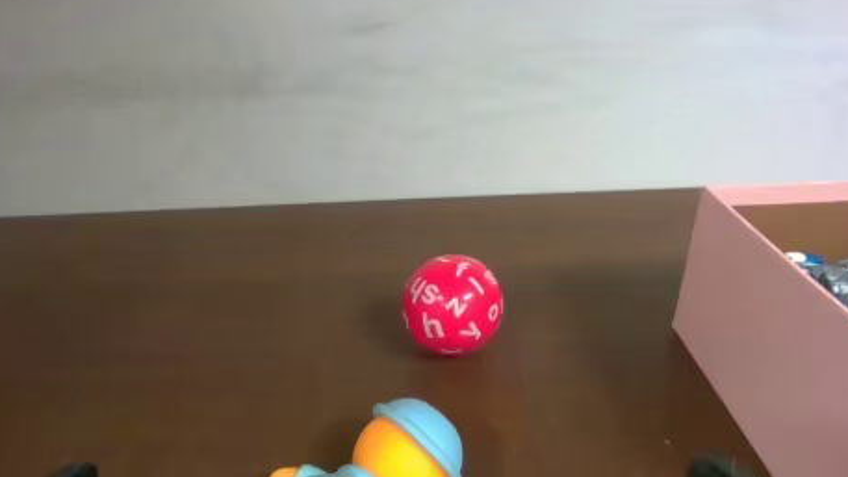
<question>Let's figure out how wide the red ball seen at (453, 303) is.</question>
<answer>Around 6.2 cm</answer>
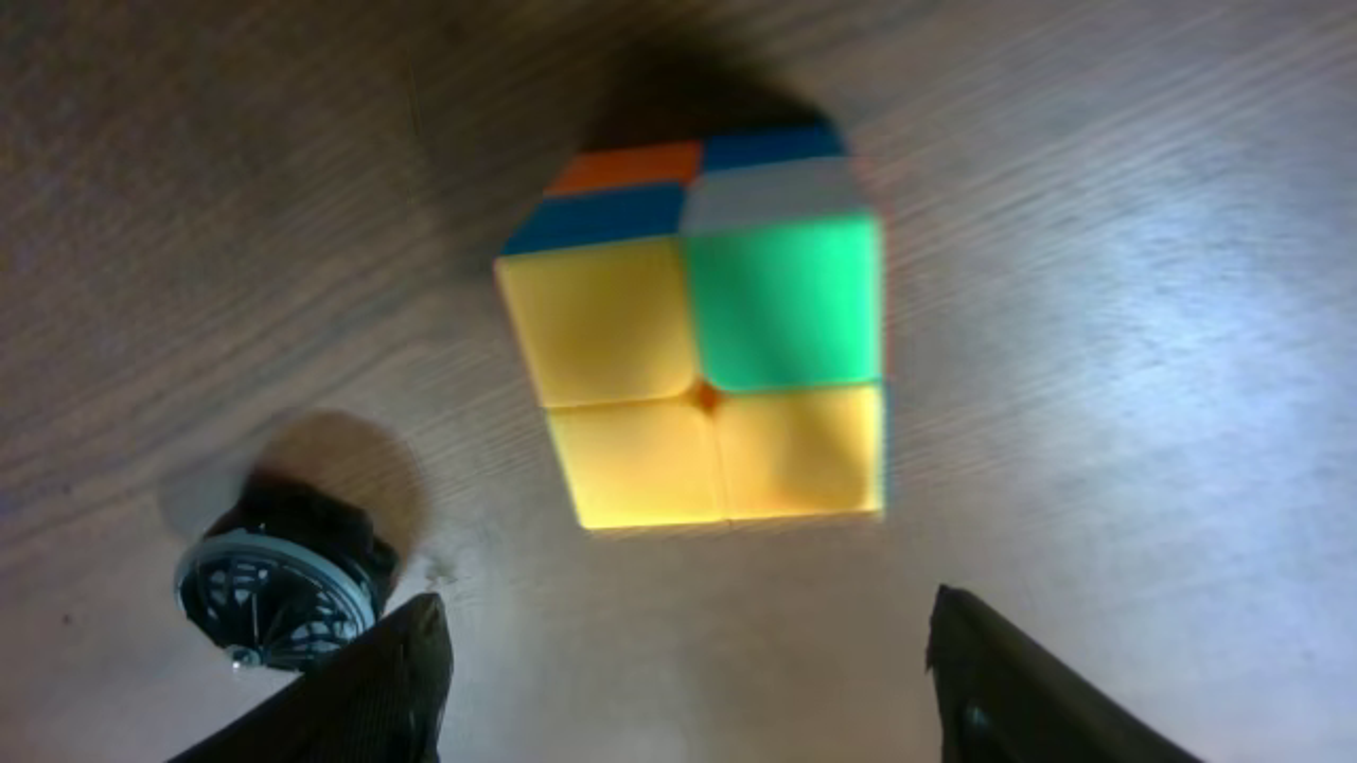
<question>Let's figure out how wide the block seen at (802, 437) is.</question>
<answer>Around 2.3 cm</answer>
